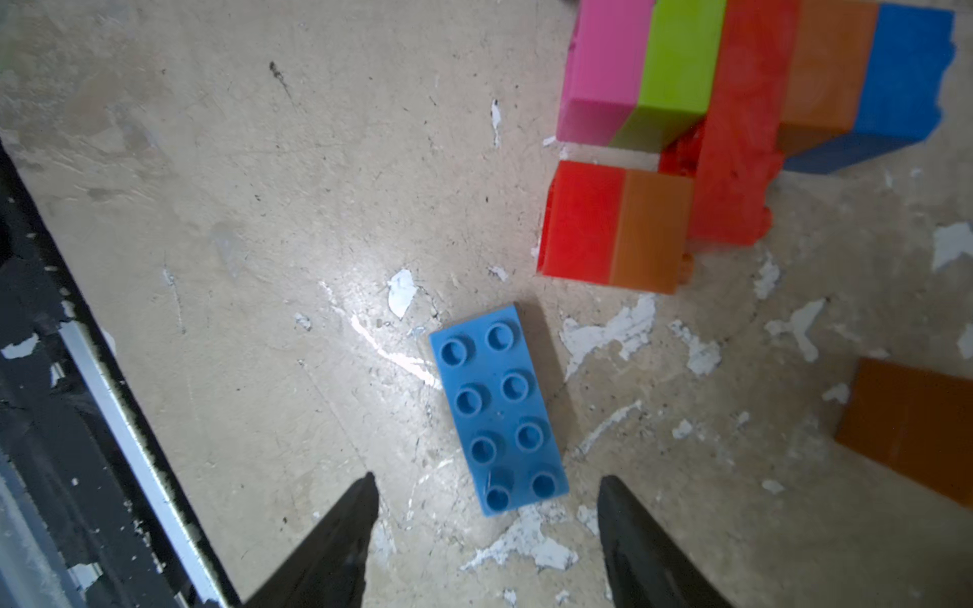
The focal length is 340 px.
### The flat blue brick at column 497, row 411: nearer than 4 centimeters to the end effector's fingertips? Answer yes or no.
Yes

